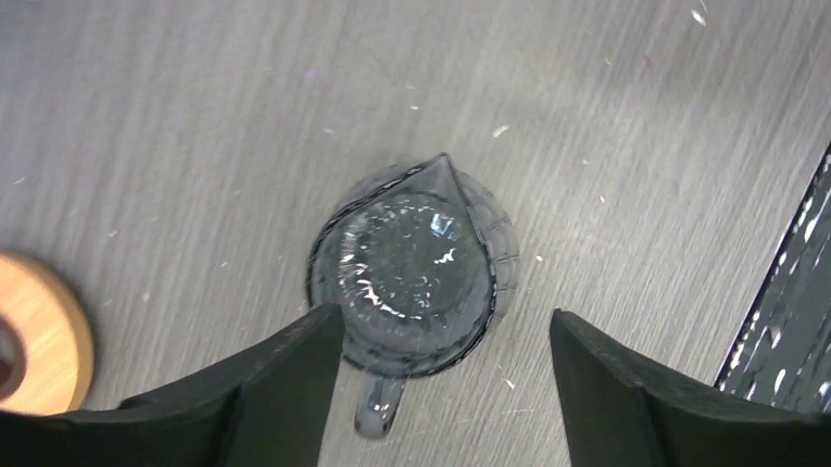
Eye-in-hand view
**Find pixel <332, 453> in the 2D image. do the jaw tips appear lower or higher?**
higher

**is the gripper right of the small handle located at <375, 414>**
yes

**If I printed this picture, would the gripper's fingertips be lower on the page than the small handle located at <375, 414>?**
no

